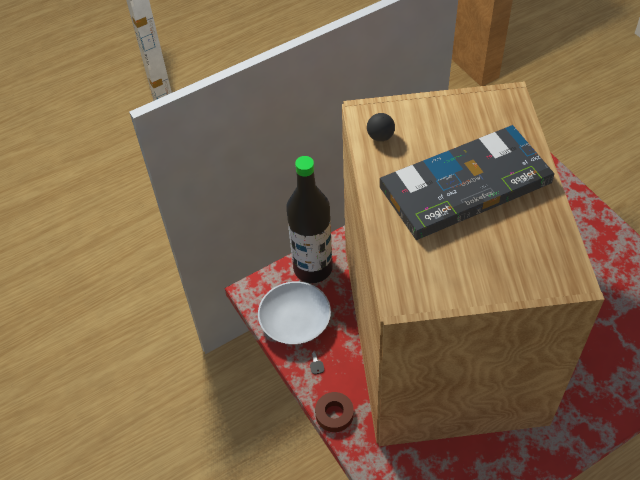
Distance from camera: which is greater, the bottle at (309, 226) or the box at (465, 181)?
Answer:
the bottle
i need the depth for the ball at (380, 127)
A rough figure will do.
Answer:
1.3 meters
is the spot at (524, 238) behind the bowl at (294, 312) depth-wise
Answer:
no
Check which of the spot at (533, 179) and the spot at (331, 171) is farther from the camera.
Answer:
the spot at (331, 171)
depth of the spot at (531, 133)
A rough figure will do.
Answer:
1.3 meters
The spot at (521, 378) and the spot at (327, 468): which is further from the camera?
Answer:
the spot at (327, 468)
